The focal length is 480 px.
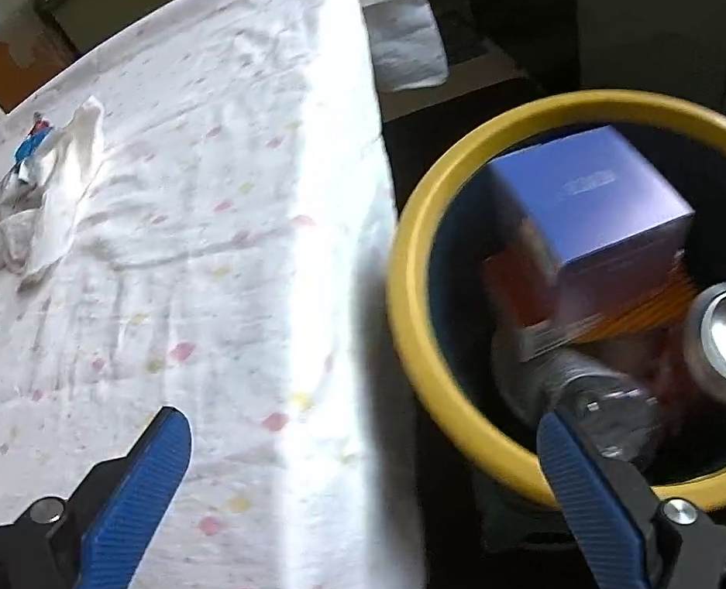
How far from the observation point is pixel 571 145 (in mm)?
226

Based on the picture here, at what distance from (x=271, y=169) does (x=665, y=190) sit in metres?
0.19

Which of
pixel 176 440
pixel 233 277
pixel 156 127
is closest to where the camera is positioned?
pixel 176 440

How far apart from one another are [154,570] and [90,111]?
0.29 metres

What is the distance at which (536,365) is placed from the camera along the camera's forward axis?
0.26 meters

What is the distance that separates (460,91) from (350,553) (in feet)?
4.46

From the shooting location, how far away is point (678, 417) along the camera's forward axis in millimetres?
194

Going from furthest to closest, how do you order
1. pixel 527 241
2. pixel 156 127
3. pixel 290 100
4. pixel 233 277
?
pixel 156 127 > pixel 290 100 > pixel 527 241 > pixel 233 277

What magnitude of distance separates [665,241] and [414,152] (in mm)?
1064

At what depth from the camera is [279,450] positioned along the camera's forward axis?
0.14m

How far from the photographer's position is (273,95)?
26.0cm

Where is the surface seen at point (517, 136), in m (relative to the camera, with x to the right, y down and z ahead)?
(0.089, -0.091, 0.253)

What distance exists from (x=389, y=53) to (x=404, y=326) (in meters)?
0.42

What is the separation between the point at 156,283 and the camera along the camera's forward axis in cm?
20.5

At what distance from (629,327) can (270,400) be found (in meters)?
0.22

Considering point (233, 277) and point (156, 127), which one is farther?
point (156, 127)

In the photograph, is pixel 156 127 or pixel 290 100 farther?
pixel 156 127

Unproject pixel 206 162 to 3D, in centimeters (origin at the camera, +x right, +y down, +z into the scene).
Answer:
(-8.6, -7.2, 24.4)

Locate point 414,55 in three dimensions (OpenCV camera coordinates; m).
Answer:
(0.060, -0.280, 0.506)

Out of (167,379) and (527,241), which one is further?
(527,241)

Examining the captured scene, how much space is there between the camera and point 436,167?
0.25 metres

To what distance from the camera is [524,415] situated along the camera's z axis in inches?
10.99

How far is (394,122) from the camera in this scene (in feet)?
4.24
